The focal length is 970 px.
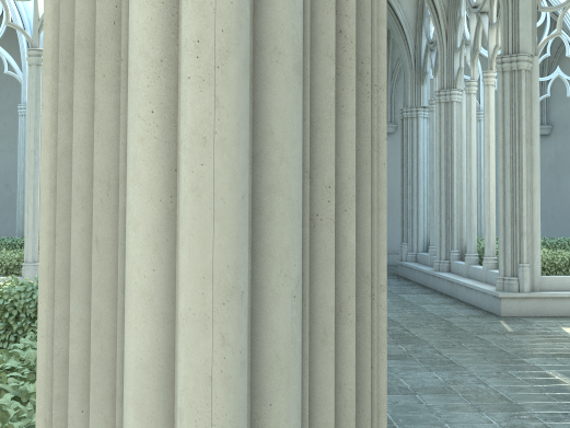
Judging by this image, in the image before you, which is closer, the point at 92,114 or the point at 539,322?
the point at 92,114

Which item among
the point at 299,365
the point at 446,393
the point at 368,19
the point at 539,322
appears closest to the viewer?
the point at 299,365

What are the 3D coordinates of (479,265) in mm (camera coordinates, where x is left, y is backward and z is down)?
(-3786, -18880, 994)

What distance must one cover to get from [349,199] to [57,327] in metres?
0.63

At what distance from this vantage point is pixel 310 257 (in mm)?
1888

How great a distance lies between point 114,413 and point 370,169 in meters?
0.69

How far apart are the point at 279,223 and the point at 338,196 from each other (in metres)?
0.18

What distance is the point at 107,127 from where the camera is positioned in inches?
73.3

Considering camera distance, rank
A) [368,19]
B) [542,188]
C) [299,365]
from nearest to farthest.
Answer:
[299,365] < [368,19] < [542,188]

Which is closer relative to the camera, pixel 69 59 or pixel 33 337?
pixel 69 59

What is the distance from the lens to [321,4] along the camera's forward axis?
1.89 metres

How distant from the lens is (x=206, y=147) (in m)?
1.68

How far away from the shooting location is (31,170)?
14.8m

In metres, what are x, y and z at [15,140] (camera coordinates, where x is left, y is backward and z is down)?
(7.54, -27.28, -2.06)

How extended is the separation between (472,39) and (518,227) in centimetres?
473

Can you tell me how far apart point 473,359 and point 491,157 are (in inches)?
269

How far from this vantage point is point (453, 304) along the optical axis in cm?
1668

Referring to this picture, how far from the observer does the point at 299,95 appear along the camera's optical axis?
1819mm

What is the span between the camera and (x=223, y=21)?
1685 mm

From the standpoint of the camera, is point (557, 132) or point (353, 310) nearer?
point (353, 310)

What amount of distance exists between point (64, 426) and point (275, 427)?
1.45 feet

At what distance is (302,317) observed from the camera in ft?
6.09

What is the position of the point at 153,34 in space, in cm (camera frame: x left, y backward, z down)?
(24, -177, -33)
